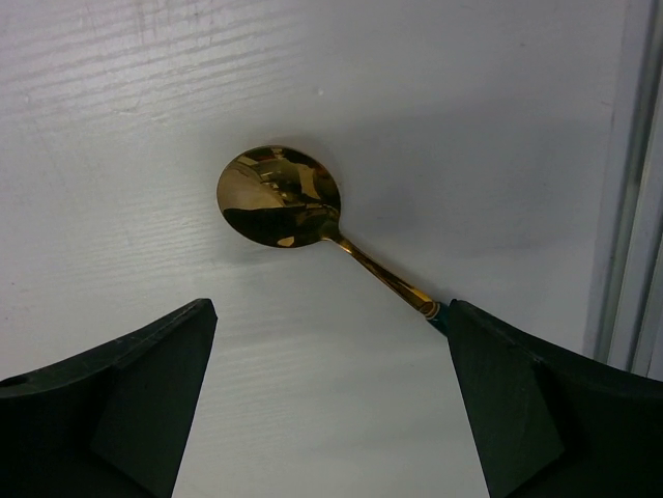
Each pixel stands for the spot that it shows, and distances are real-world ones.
* **est. distance point 105,218 to point 538,168:** 168 mm
* **closest to lens, point 538,168 or point 384,400:** Point 538,168
* **point 105,218 camera range:** 159 mm
* **point 314,48 or point 454,245 nearer camera:** Point 314,48
* **sensor-to-point 429,425 distance:** 218 mm
